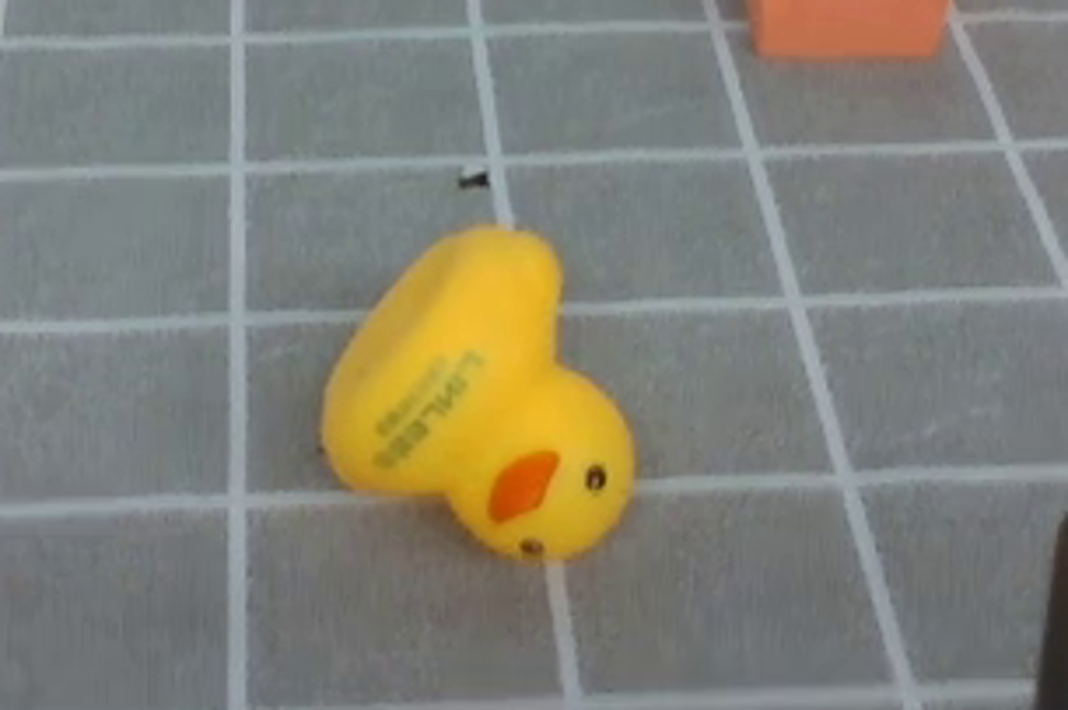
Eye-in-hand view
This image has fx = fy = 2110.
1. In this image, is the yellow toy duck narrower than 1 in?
No
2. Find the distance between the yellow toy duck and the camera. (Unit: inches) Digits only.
12.7
